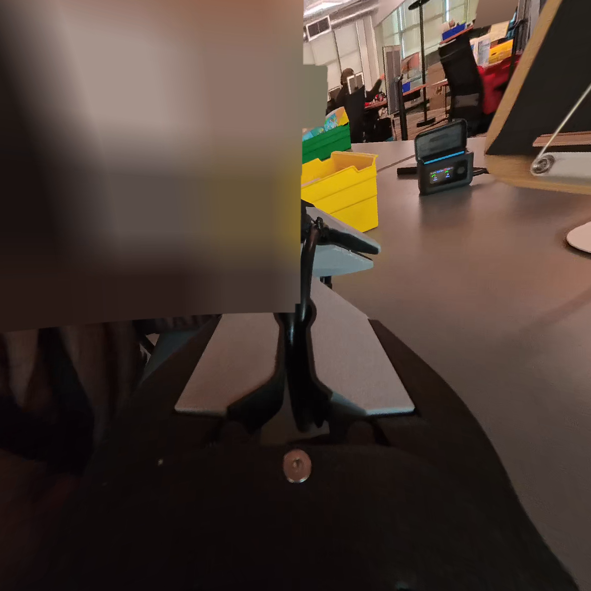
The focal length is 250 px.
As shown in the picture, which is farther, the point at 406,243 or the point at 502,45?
the point at 502,45

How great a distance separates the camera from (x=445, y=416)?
0.207 ft

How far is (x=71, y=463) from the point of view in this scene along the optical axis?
0.210 meters

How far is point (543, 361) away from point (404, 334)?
85mm

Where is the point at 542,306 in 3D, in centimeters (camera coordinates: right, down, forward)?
(18.9, 0.9, 19.0)

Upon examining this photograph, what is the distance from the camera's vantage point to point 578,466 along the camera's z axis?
0.117 m

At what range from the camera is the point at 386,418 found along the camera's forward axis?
2.48 inches

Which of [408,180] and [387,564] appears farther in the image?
[408,180]

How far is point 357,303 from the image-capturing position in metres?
0.264

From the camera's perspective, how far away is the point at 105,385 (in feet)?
0.813

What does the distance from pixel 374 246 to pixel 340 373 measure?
11.0 cm

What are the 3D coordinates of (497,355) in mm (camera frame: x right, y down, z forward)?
(140, 42, 171)

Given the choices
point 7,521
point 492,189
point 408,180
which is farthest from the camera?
point 408,180

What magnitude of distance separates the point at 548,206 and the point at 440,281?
175 mm

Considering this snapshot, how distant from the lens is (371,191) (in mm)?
359

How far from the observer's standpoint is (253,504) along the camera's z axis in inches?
1.76

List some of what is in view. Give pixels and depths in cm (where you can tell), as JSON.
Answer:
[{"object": "cable", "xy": [305, 271]}, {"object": "green bin", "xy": [326, 142], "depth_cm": 110.8}, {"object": "yellow bin", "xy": [345, 188], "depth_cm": 34.9}, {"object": "table", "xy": [448, 287], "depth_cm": 23.9}, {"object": "small screen", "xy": [441, 176], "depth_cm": 40.3}]

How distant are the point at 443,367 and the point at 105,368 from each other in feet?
1.005
